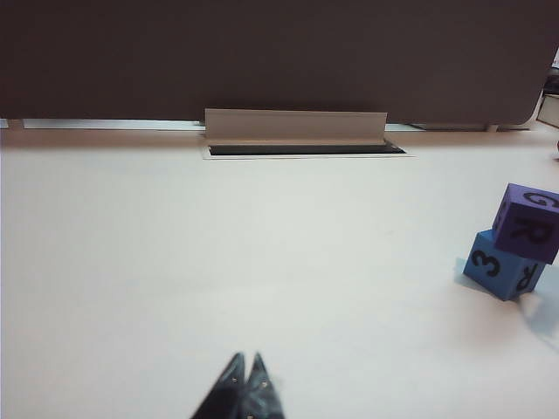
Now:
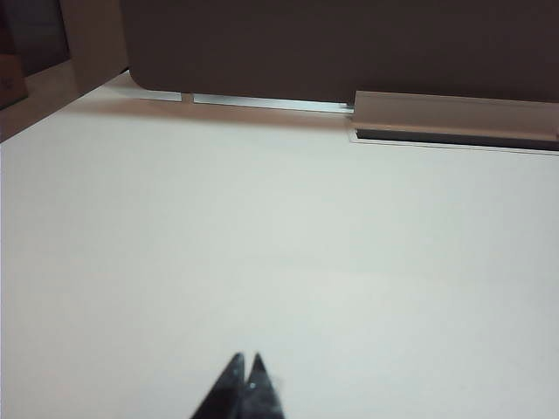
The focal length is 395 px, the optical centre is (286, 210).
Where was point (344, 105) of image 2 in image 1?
[196, 122]
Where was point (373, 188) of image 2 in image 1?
[226, 204]
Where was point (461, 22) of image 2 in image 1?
[292, 43]
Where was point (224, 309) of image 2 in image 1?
[63, 358]
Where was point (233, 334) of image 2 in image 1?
[74, 384]
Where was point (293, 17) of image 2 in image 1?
[129, 36]
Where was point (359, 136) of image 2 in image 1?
[212, 153]
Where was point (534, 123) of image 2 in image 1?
[365, 130]
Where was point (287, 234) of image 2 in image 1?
[137, 263]
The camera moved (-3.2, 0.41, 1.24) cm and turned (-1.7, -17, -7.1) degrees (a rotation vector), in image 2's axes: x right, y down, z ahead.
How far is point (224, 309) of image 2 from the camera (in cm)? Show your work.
In image 1: (63, 358)
Lens distortion: small
Without the rotation = (63, 358) rotated by (1.7, 17, 7.1) degrees = (187, 311)
Disparity in x = 187 - 224 = -37 px
Pixels from centre = 187 - 286 = -99 px
Depth = (focal length * move right - pixels from centre * move ahead) / disparity = (395 * (-3.2) - (-99) * 1.24) / (-37) = (-1264 - (-122.76)) / (-37) = -1141.24 / (-37) = 30.8 cm
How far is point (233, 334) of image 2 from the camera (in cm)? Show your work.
In image 1: (74, 384)
Lens distortion: small
Without the rotation = (74, 384) rotated by (1.7, 17, 7.1) degrees = (193, 335)
Disparity in x = 193 - 233 = -40 px
Pixels from centre = 193 - 286 = -93 px
Depth = (focal length * move right - pixels from centre * move ahead) / disparity = (395 * (-3.2) - (-93) * 1.24) / (-40) = (-1264 - (-115.32)) / (-40) = -1148.68 / (-40) = 28.7 cm
